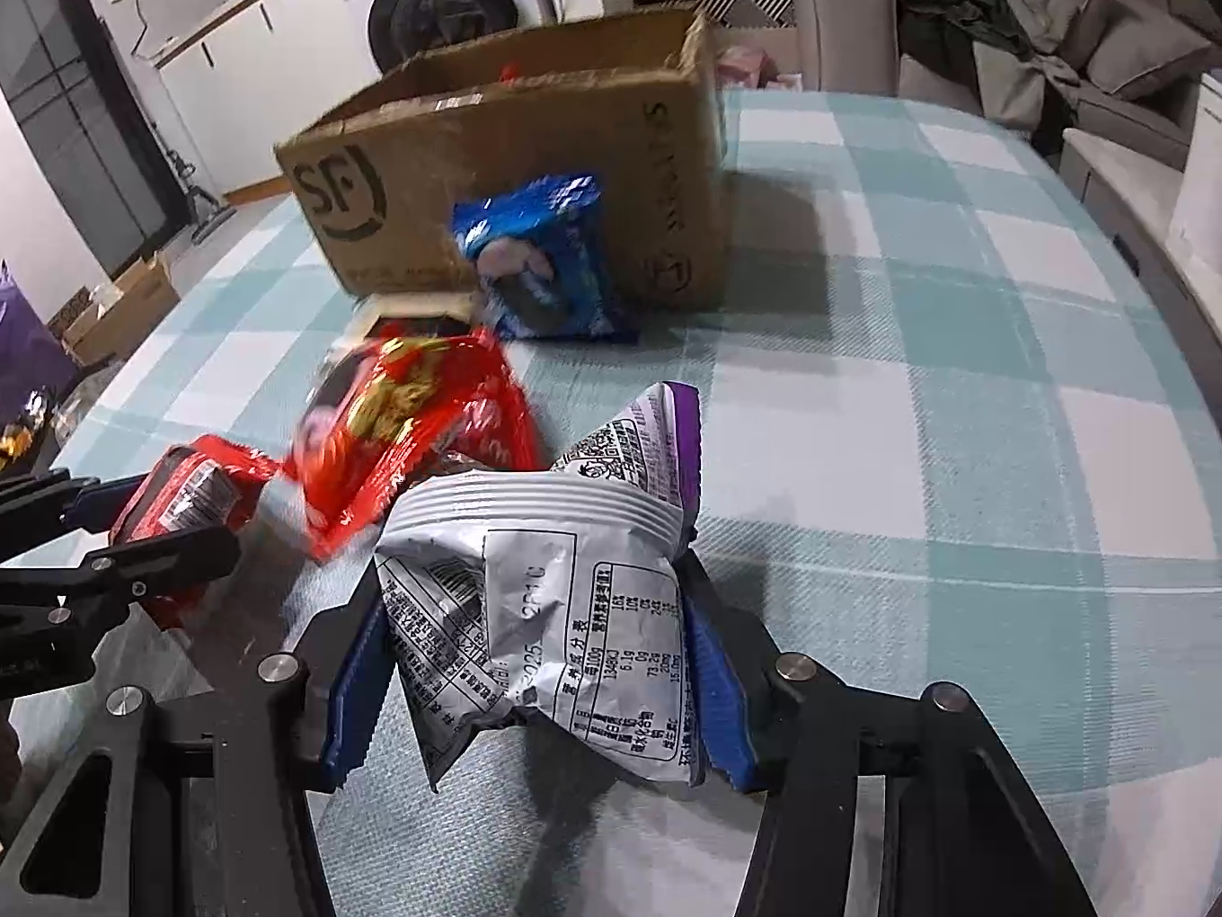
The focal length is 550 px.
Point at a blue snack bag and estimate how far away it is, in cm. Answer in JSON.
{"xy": [531, 244], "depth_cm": 20.4}
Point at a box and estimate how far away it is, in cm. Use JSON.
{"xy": [146, 293], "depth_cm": 117.1}
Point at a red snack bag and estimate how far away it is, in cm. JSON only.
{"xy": [211, 480], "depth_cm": 17.7}
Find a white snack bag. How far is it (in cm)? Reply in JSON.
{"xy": [526, 590], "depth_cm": 9.3}
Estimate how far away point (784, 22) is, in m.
1.516
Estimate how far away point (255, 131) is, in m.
2.067
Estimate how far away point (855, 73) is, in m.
0.963
